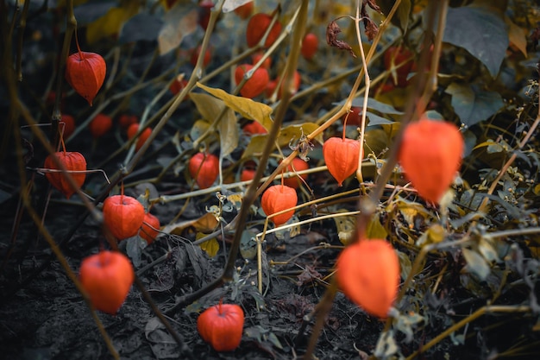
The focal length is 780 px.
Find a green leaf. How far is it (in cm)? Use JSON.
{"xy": [243, 106], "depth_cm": 78.6}
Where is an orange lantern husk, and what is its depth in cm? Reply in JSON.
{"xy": [369, 275], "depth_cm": 48.8}
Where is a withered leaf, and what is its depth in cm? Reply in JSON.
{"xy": [334, 40], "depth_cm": 73.8}
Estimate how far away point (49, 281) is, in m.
0.784
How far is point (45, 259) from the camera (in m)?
0.824
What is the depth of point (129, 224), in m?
0.668
